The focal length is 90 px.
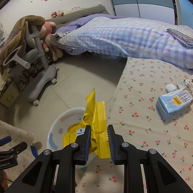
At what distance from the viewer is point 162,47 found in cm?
29.0

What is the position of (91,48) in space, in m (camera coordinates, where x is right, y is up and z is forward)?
(-0.047, 0.398, 0.687)

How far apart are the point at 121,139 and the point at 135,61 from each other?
359mm

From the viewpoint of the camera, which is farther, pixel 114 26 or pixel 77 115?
pixel 114 26

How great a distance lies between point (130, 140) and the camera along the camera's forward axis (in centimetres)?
16.9

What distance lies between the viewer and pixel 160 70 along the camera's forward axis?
269mm

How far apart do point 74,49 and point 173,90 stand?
101.7 centimetres

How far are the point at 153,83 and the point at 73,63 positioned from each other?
1.107m

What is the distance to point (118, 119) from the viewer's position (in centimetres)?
21.5

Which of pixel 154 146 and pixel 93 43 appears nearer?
pixel 154 146

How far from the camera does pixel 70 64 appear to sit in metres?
1.185

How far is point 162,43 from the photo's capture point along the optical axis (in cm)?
28.5

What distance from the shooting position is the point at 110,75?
2.658 ft

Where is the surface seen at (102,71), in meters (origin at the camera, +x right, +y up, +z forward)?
(0.058, 0.245, 0.876)

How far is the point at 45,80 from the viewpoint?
93.7 cm

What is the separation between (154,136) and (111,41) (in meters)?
0.565

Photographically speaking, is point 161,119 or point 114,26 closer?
point 161,119
